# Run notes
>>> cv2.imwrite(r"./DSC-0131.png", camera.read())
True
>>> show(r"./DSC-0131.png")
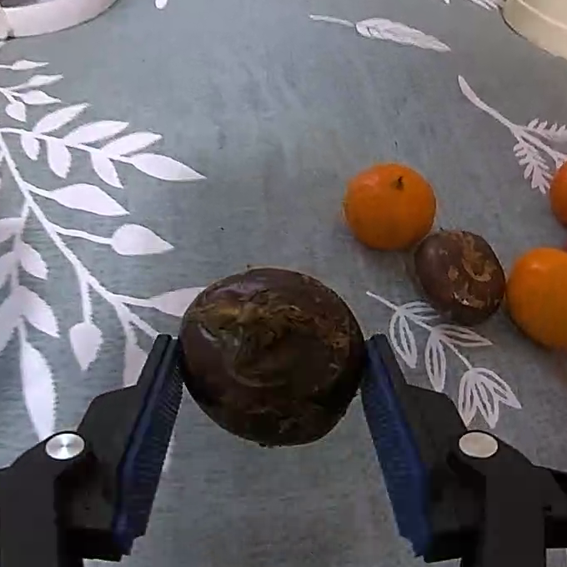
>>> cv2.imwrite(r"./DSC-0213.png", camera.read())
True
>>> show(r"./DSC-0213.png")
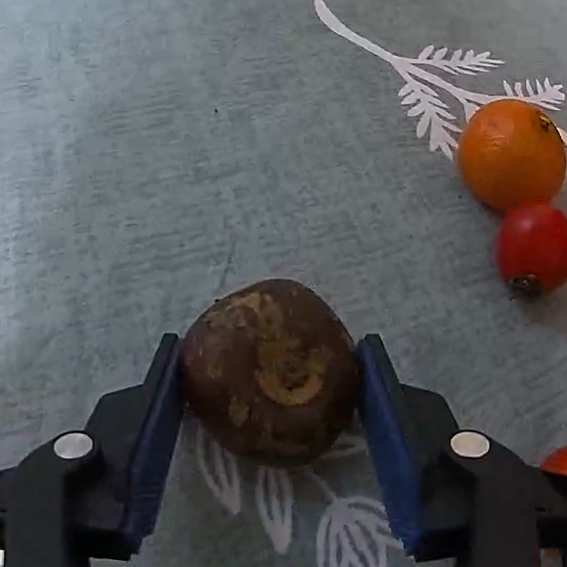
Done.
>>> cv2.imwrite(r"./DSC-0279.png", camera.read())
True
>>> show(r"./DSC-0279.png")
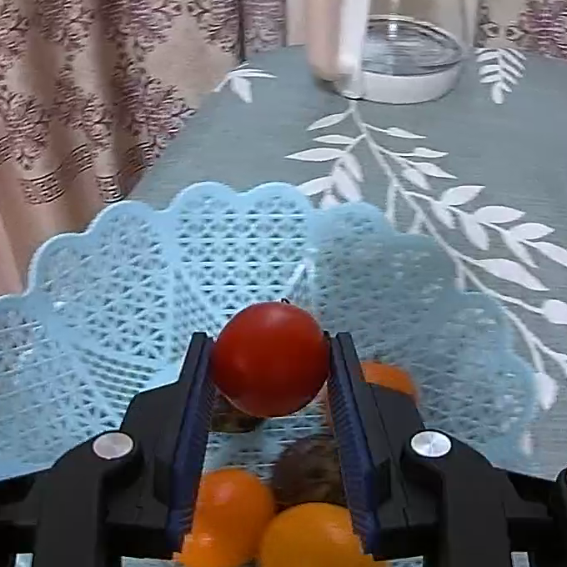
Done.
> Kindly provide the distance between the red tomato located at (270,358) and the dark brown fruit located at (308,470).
9.0 centimeters
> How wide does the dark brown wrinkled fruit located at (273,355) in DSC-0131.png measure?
4.1 centimeters
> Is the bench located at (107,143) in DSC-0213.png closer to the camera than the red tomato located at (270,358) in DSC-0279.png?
no
